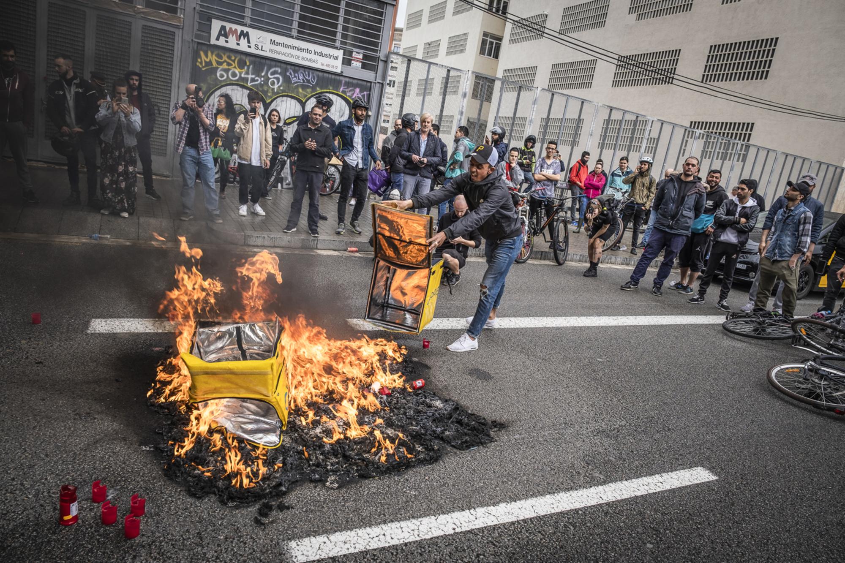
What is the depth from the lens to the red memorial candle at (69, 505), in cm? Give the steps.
Opposite edges: (68, 484), (68, 525)
Actual span across the line of sight: about 19.1 cm
Apparent span = 525 - 484 = 41 px
Focal length: about 530 px
Depth = focal length * actual span / apparent span = 530 * 19.1 / 41 = 246.9 cm
